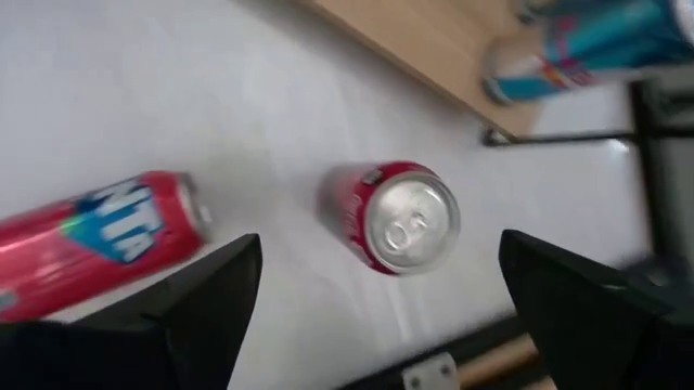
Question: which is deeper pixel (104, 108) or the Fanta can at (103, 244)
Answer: pixel (104, 108)

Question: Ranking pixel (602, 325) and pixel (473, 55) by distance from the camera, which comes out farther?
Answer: pixel (473, 55)

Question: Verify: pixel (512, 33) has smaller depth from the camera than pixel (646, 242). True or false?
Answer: true

